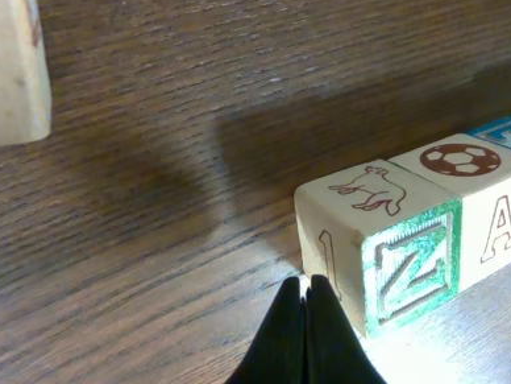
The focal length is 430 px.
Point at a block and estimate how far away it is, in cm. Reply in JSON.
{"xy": [377, 217], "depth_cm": 9.7}
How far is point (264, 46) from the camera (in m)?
0.099
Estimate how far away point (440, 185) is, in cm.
10.8
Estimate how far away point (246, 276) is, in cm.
11.4
